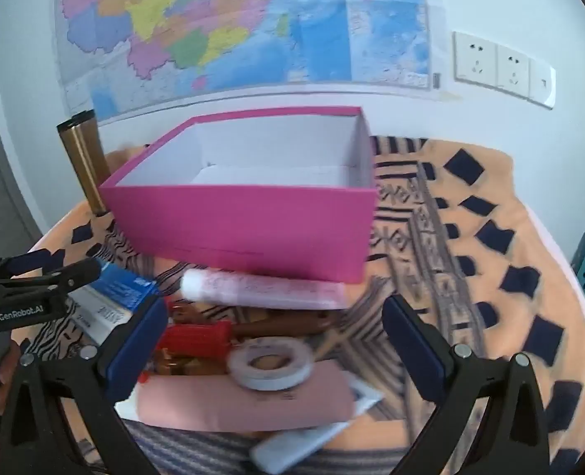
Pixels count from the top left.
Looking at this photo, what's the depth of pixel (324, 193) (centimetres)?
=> 17.3
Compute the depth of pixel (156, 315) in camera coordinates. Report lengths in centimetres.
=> 8.9
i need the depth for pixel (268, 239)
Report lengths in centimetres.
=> 20.4
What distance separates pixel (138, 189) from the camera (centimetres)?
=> 20.2
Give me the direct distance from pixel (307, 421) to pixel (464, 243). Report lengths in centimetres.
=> 30.6
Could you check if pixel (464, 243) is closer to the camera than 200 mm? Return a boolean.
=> false
